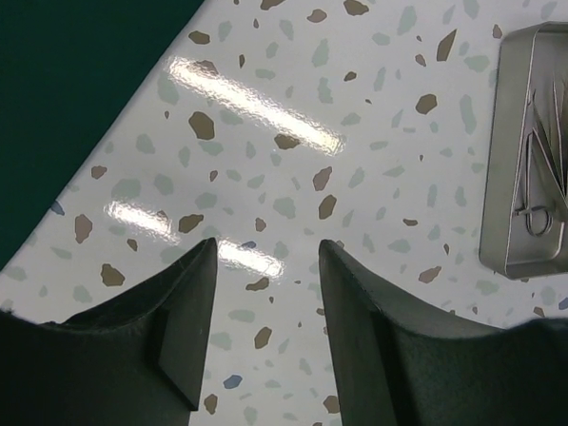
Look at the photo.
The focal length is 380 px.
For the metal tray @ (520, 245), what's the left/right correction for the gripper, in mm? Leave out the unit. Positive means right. 229
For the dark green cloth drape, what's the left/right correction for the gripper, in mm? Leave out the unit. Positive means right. -132
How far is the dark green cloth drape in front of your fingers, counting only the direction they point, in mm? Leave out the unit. 142
